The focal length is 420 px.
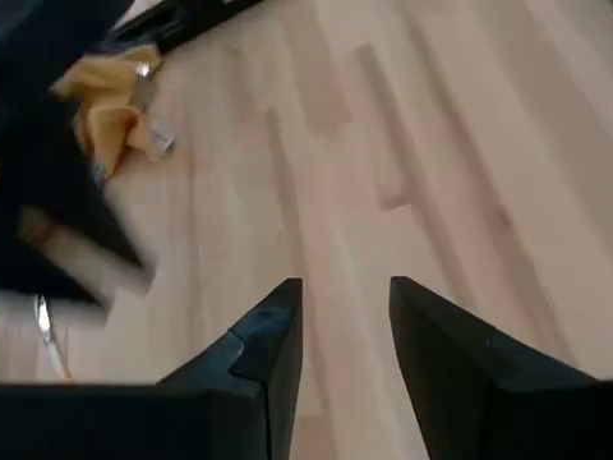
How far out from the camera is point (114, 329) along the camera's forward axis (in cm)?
41.0

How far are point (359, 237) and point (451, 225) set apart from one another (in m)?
0.07

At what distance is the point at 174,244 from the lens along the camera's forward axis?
417 millimetres

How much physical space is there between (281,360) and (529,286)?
0.26 meters

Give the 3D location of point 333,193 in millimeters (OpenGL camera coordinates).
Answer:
(24, 32, -364)

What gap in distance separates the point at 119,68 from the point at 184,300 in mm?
311

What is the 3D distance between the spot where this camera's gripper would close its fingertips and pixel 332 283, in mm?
228

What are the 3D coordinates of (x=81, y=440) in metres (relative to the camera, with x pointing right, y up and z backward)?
(-0.019, -0.017, -0.034)

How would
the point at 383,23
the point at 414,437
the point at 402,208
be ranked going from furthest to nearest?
the point at 383,23 > the point at 402,208 > the point at 414,437

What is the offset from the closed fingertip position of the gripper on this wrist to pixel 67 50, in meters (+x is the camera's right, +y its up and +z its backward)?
(-0.093, 0.080, -0.030)

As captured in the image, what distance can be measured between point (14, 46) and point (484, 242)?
0.946 ft

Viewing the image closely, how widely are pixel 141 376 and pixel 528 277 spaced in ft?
1.10

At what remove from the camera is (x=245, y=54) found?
0.48 meters

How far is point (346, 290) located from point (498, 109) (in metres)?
0.19

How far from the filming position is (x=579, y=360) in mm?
253

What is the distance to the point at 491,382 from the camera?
0.06 m

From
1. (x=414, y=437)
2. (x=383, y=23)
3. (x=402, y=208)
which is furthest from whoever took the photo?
(x=383, y=23)

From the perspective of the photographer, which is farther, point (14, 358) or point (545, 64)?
point (14, 358)

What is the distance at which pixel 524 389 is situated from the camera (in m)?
0.05

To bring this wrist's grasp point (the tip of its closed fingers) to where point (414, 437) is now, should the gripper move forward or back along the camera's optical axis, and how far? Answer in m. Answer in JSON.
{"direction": "forward", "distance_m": 0.165}

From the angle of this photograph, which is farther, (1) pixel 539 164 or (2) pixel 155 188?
(2) pixel 155 188

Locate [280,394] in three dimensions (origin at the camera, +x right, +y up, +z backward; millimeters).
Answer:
(-4, -27, -68)

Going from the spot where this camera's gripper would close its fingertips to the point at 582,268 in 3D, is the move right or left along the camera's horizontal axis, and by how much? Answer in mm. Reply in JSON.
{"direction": "right", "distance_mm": 172}

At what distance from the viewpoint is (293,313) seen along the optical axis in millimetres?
81

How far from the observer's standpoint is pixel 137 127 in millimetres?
476

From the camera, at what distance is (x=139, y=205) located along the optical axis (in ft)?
1.50

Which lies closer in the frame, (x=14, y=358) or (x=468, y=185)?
(x=468, y=185)
